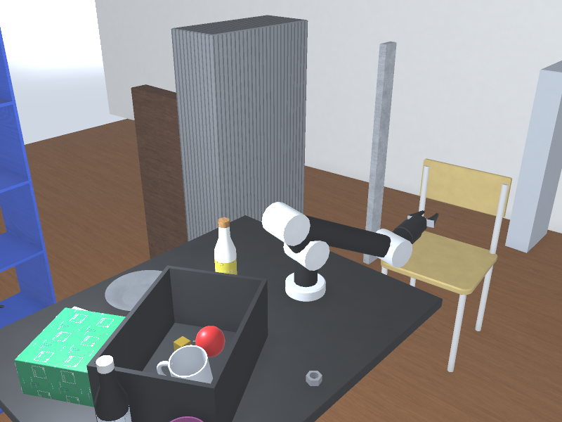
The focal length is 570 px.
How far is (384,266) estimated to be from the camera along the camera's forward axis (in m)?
2.679

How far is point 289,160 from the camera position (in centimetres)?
259.3

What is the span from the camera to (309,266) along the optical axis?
1.537m

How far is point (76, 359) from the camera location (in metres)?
1.227

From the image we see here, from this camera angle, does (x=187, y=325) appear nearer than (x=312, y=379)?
No

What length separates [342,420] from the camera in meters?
2.407

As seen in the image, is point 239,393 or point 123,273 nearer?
point 239,393

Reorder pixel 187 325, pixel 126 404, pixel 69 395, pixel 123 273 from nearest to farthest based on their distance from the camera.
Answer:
pixel 126 404
pixel 69 395
pixel 187 325
pixel 123 273

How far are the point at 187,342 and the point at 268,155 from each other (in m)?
1.243

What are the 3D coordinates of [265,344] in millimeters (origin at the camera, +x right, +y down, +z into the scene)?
(-39, 332, 1423)

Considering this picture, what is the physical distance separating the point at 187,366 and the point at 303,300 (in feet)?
1.408

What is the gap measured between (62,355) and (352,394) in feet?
5.269

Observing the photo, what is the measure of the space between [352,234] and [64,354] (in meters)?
0.789

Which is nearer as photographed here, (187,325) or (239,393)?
(239,393)

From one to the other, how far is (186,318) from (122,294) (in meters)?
0.243

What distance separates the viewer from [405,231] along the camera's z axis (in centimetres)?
172.8

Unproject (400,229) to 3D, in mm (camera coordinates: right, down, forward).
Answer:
(363, 56, 1732)

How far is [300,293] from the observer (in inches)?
61.98

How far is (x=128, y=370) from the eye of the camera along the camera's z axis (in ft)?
3.578

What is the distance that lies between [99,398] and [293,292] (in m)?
0.665

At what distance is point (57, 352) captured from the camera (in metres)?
1.249

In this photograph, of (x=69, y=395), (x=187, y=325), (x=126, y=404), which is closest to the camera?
(x=126, y=404)

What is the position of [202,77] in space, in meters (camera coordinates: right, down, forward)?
(-0.296, -0.505, 2.157)
